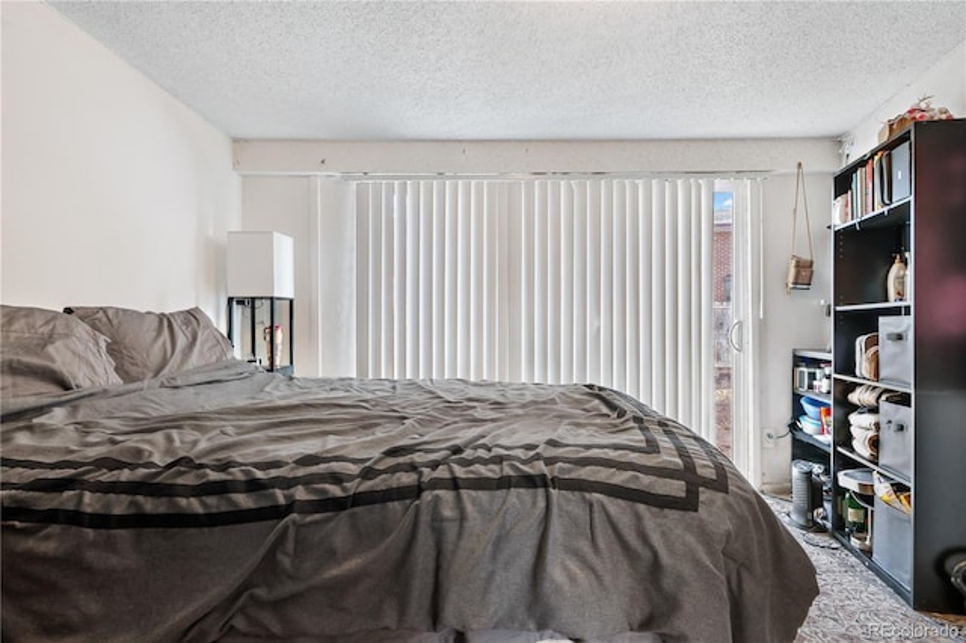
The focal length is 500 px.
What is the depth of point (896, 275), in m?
2.34
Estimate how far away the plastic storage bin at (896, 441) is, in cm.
212.9
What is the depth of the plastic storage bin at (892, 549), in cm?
217.4
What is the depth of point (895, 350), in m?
2.13
